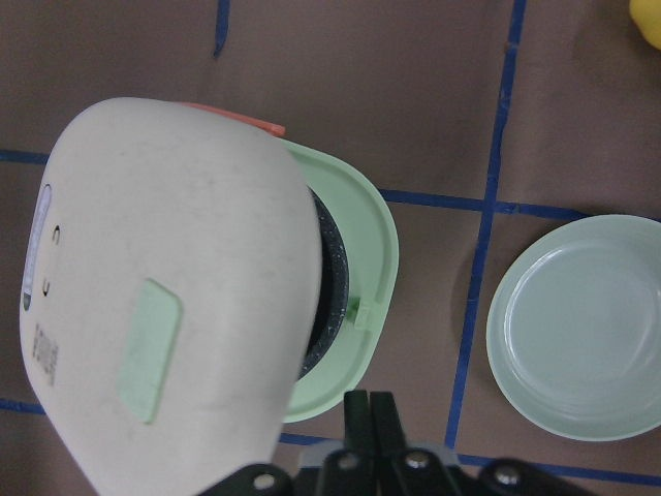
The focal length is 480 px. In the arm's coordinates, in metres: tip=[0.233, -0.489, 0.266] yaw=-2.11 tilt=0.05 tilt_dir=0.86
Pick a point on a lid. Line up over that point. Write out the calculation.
Lid: pixel (170, 291)
Where the gripper would land: (364, 336)
Error right in the picture ≈ -0.071 m
Error up in the picture ≈ 0.043 m
Picture right, in the arm's axes = (cos(yaw), sin(yaw)) = (cos(-2.11), sin(-2.11)) = (-0.513, -0.858)
Picture up, in the arm's axes = (-sin(yaw), cos(yaw)) = (0.858, -0.513)
Move = error right * picture right + error up * picture up = -0.071 * (-0.513, -0.858) + 0.043 * (0.858, -0.513) = (0.073, 0.039) m
Goal = tip + move = (0.233, -0.489) + (0.073, 0.039) = (0.306, -0.450) m
Distance to move = sqrt(0.073^2 + 0.039^2) = 0.083 m
Lined up before moving (within 0.02 m)? 0.083 >= 0.02, so no
